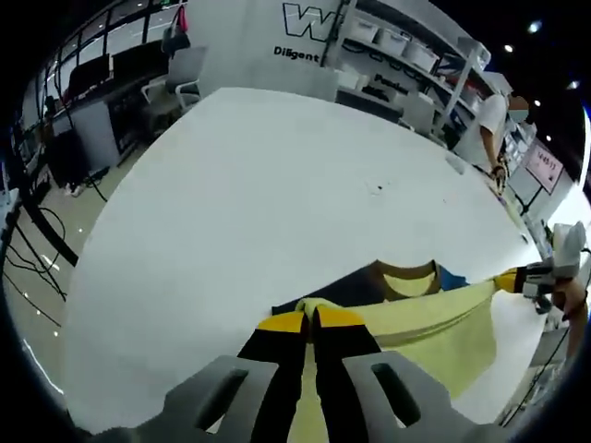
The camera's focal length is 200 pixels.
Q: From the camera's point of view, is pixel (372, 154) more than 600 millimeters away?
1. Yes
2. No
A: 2
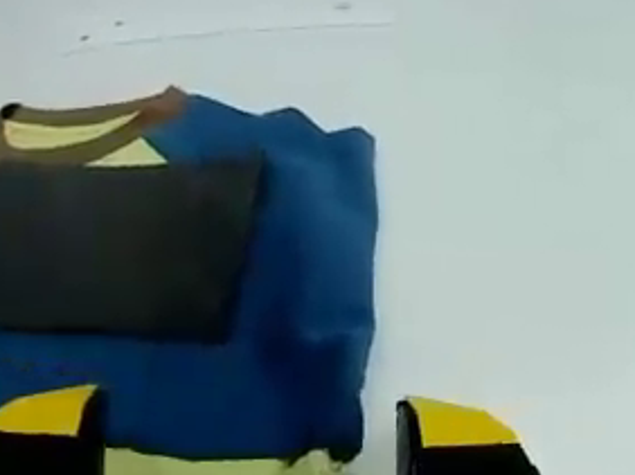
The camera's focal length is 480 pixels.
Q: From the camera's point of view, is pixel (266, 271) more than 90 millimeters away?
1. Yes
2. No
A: 1
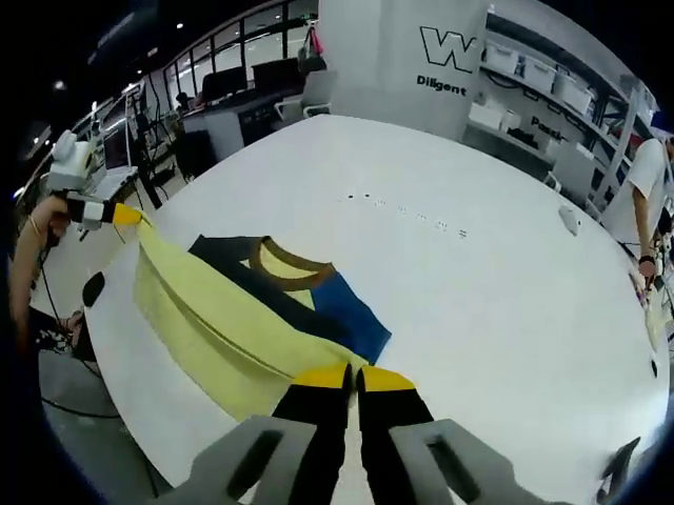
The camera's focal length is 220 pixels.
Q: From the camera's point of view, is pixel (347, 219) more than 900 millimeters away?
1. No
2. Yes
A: 1
